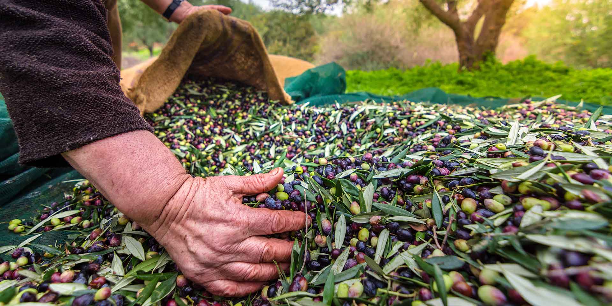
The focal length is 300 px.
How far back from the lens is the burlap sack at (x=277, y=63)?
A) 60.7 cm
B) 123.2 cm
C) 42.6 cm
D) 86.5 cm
D) 86.5 cm
